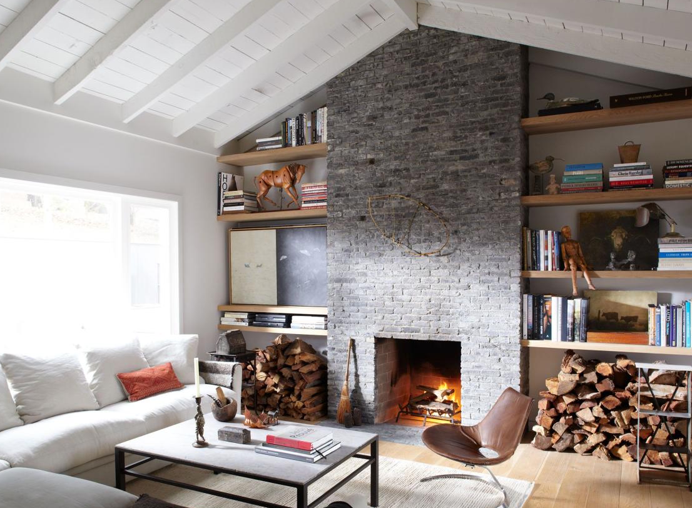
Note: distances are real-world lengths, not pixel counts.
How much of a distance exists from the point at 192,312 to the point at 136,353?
1.15 metres

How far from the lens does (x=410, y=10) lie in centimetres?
440

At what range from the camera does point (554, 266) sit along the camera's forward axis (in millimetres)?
4335

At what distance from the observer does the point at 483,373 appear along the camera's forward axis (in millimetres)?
4507

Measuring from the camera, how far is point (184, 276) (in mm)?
5347

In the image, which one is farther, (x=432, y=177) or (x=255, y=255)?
(x=255, y=255)

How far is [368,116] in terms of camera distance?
16.3 feet

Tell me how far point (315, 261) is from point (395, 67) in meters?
1.90

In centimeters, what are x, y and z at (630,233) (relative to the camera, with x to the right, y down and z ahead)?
(218, -16, 430)

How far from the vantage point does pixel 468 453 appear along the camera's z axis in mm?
3327

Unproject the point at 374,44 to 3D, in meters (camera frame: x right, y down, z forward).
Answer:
(0.24, -1.80, 4.80)

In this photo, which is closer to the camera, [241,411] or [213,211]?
[241,411]

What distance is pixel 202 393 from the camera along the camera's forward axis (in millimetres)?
4255

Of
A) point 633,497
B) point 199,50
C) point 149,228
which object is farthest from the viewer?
point 149,228

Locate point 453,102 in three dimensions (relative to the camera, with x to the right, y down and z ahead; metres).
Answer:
(0.88, -1.24, 4.60)

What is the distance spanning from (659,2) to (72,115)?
13.2ft

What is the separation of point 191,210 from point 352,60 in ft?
6.83

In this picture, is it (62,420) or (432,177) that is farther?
(432,177)

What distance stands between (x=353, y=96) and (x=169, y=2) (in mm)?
1933

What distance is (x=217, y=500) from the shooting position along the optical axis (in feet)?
11.2

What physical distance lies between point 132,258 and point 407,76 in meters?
2.88

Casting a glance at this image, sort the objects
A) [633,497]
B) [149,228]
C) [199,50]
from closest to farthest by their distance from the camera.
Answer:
[633,497]
[199,50]
[149,228]

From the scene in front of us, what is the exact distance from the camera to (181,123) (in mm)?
5169
